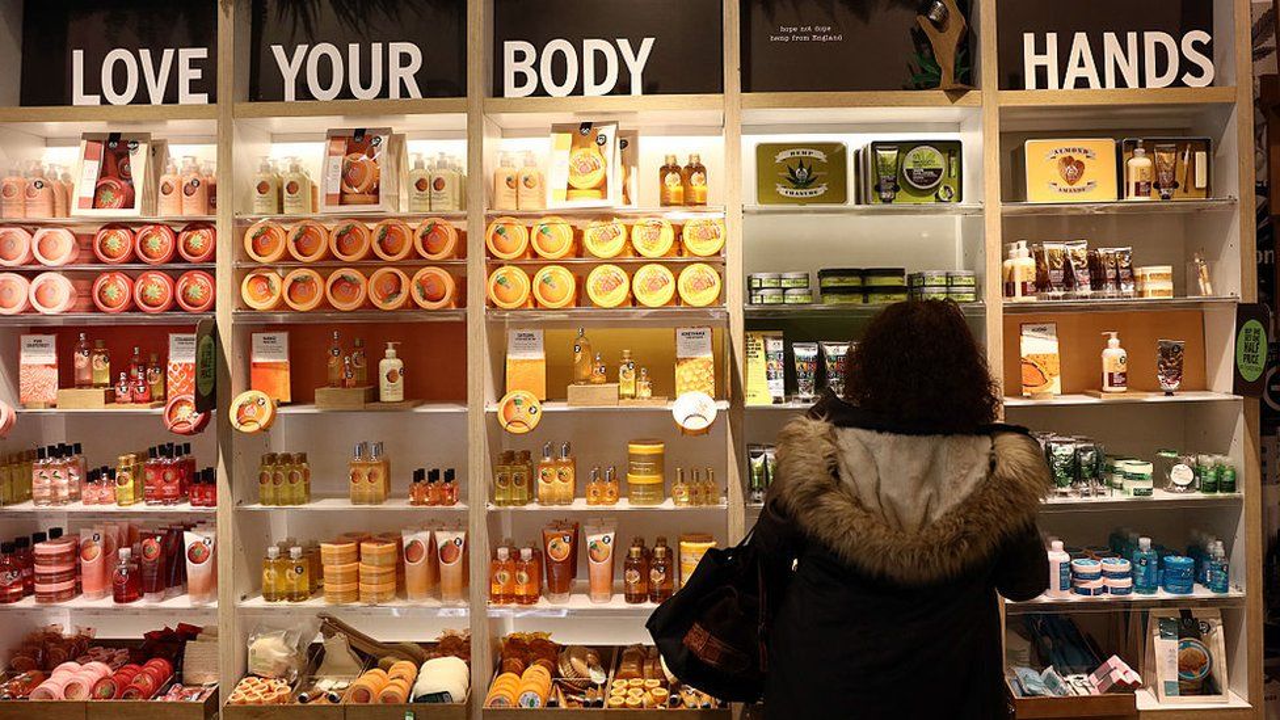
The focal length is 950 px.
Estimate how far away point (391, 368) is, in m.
3.893
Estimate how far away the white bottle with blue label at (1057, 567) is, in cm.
376.2
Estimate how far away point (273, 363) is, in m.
3.953
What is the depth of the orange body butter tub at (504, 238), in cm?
380.3
